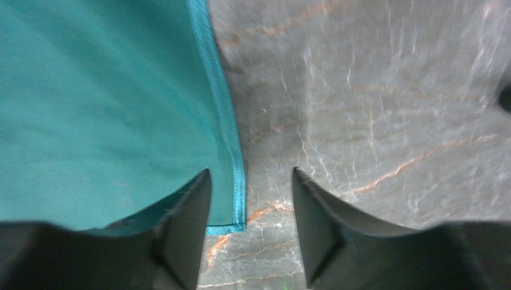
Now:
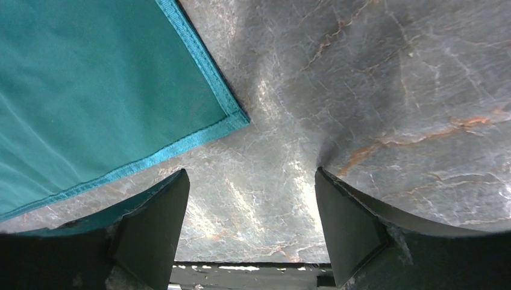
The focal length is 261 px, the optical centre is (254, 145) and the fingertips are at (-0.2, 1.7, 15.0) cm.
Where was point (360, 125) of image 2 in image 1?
[264, 192]
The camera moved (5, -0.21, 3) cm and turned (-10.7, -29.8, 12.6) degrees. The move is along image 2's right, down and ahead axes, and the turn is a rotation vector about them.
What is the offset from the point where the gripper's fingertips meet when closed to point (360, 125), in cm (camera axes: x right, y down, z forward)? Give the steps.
Same point in image 1: (264, 192)
Lens distortion: small
Without the rotation = (264, 192) rotated by (10.7, 29.8, -12.6) degrees = (422, 125)
Shift in x = 422 − 360 = 62 px
Pixels from centre = 422 − 254 = 168 px
Depth = (focal length × move right − pixels from centre × move ahead) / shift = (261 × 5 − 168 × 3) / 62 = (1305 − 504) / 62 = 801 / 62 = 12.9 cm
Right of the camera = (x − centre x) × depth / focal length = (360 − 254) × 12.9 / 261 = 5.2 cm
Down from the camera = (y − centre y) × depth / focal length = (125 − 145) × 12.9 / 261 = -1.0 cm
Offset = (right, down, depth) − fingertips = (5.2, -1.0, 12.9) − (-0.2, 1.7, 15.0) = (5.4, -2.7, -2.1) cm
Between the fingers? no
